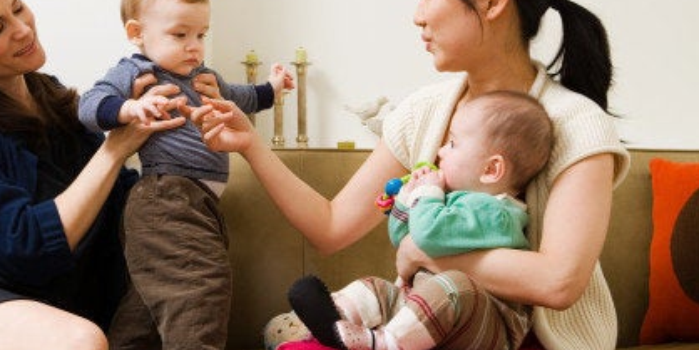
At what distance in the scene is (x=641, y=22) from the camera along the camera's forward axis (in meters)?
3.14

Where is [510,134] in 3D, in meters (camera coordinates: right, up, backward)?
(0.26, 0.07, -1.61)

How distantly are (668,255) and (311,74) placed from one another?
4.31ft

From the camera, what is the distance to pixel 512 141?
1.61 metres

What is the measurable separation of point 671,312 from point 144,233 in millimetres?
1196

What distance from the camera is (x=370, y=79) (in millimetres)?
3138

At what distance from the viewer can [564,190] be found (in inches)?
63.2

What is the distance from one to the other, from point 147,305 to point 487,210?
77 centimetres

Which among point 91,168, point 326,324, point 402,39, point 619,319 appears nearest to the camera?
point 326,324

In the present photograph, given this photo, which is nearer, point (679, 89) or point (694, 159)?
point (694, 159)

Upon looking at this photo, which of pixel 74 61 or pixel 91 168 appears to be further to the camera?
pixel 74 61

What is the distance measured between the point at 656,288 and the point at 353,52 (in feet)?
4.17

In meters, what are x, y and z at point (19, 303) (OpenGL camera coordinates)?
(-0.59, -0.23, -1.73)

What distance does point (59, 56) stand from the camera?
2.66 metres

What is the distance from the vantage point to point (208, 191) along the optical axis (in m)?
2.07

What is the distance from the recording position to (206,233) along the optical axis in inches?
79.4

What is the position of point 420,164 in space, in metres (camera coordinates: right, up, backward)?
(0.12, 0.02, -1.72)

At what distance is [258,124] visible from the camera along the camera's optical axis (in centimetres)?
311

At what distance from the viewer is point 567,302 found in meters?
1.55

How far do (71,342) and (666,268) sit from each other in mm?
1362

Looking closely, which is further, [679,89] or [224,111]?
[679,89]

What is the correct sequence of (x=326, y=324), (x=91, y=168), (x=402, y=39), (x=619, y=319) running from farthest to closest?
(x=402, y=39) > (x=619, y=319) > (x=91, y=168) > (x=326, y=324)

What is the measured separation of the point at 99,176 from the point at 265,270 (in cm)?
58
